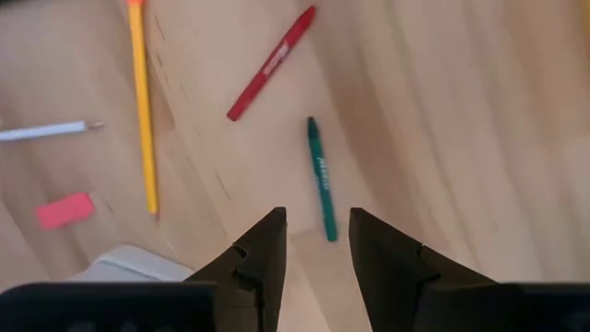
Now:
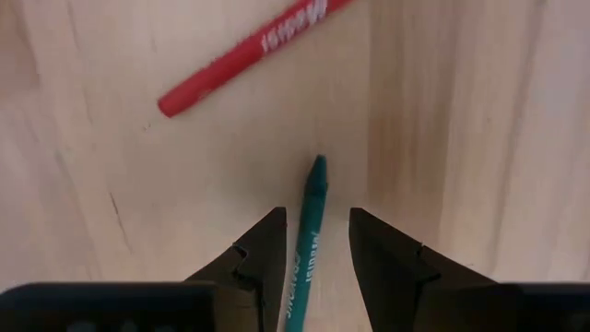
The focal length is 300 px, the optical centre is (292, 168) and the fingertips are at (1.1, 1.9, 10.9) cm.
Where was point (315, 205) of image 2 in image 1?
[316, 144]
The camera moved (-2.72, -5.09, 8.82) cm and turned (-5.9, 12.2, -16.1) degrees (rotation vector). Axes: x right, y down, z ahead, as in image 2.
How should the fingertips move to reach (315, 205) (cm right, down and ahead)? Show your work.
In image 1: (316, 144)
Lens distortion: small
Corrected for the turn = (316, 144) rotated by (5.9, -12.2, 16.1) degrees = (263, 111)
Disparity in y = 111 - 205 = -94 px
Pixels from centre = 111 - 168 = -57 px
Depth = (focal length · move down - pixels from centre · move ahead) / disparity = (300 · (-5.09) - (-57) · 8.82) / (-94) = (-1527 - (-502.74)) / (-94) = -1024.26 / (-94) = 10.9 cm
Right of the camera = (x - centre x) · depth / focal length = (315 - 292) · 10.9 / 300 = 0.8 cm
Down from the camera = (y - centre y) · depth / focal length = (205 - 168) · 10.9 / 300 = 1.3 cm
Offset = (right, down, depth) - fingertips = (0.8, 1.3, 10.9) - (1.1, 1.9, 10.9) = (-0.3, -0.6, 0.0) cm
If I closed now, would that point be between the fingertips? yes
